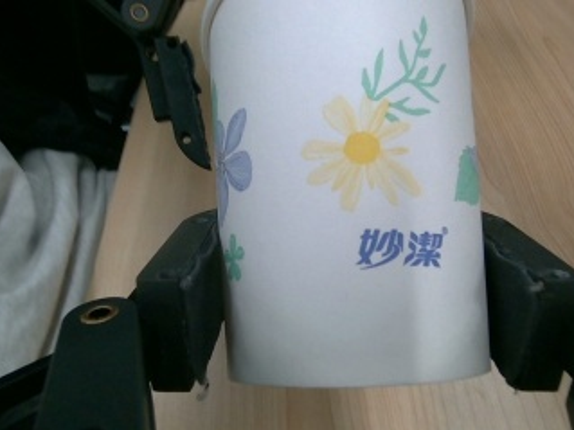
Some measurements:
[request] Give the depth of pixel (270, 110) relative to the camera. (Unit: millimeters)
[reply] 75 mm
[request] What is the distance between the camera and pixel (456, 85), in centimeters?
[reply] 7.6 cm
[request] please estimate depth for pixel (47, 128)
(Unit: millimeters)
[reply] 324 mm
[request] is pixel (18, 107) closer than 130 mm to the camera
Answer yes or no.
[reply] no
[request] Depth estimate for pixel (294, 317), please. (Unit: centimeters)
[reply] 7.3 cm
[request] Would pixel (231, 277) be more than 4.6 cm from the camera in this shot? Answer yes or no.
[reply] yes
